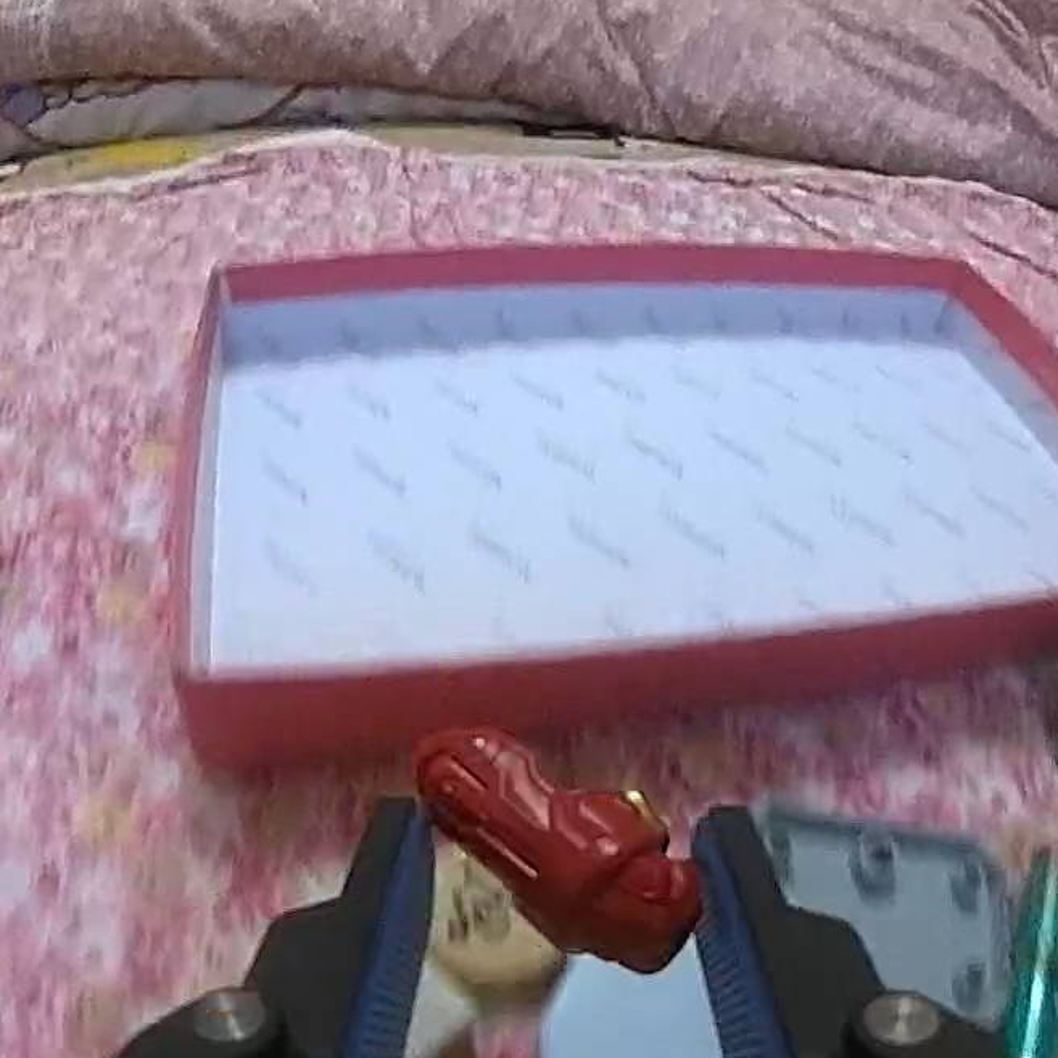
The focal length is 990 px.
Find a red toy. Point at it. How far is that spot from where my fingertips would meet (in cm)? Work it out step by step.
Where the fingertips would meet: pixel (552, 835), depth ≈ 13.1 cm
Red toy: pixel (588, 868), depth ≈ 11.1 cm
Forward = object depth - fingertip depth = 11.1 - 13.1 = -2.0 cm
Right of the fingertips ≈ 0.4 cm
Down from the fingertips ≈ -0.1 cm
Distance = √(forward² + right² + down²) = √((-2.0)² + 0.4² + (-0.1)²) = 2.0 cm
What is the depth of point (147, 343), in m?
0.332
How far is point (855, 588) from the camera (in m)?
0.260
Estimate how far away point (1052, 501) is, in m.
0.298
